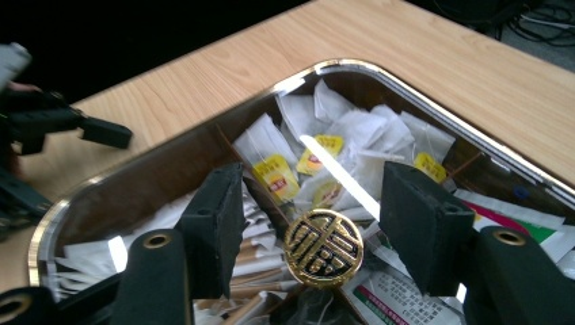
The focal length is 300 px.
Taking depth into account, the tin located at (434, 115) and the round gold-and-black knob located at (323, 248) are 13.1 cm apart.
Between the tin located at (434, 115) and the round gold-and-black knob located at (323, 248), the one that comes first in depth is the round gold-and-black knob.
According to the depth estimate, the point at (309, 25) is 38.7 cm from the camera.
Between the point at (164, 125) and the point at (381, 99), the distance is 21.2 cm.
